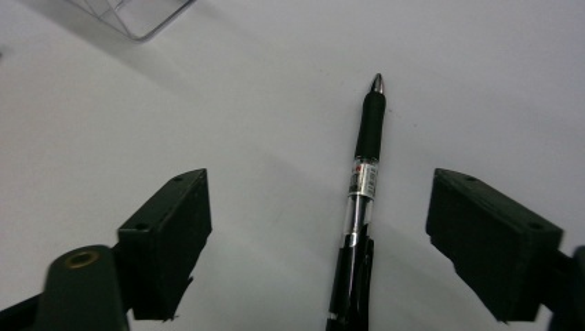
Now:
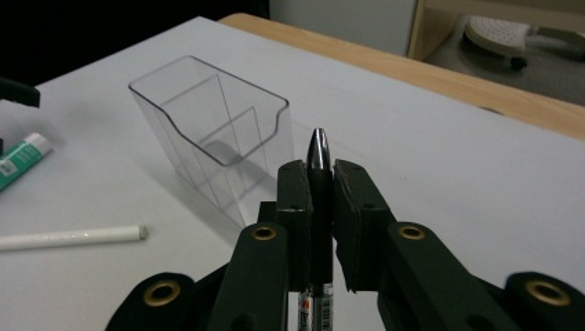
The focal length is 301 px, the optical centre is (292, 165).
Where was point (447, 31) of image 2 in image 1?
out of view
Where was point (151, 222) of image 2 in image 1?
[5, 42]
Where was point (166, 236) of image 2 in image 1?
[26, 54]
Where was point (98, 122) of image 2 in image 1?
out of view
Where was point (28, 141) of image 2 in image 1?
out of view
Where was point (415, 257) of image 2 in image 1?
on the gripper
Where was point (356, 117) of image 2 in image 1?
out of view
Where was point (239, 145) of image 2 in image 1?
out of view
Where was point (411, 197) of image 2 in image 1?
out of view
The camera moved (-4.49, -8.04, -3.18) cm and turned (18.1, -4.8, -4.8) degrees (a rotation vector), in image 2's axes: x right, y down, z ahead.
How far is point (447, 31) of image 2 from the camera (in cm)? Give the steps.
In image 1: out of view, so can't triangulate
Estimated depth ~ 168.8 cm
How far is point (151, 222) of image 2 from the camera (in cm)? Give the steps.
In image 1: (5, 42)
Lens distortion: small
With the camera's turn undone = (5, 42) rotated by (-18.1, 4.8, 4.8) degrees = (75, 129)
Parallax in y = 129 - 222 = -93 px
Pixels from centre = 129 - 165 = -36 px
Depth = (focal length * move down - pixels from centre * move ahead) / parallax = (301 * (-8.04) - (-36) * (-3.18)) / (-93) = (-2420.04 - 114.48) / (-93) = -2534.52 / (-93) = 27.3 cm
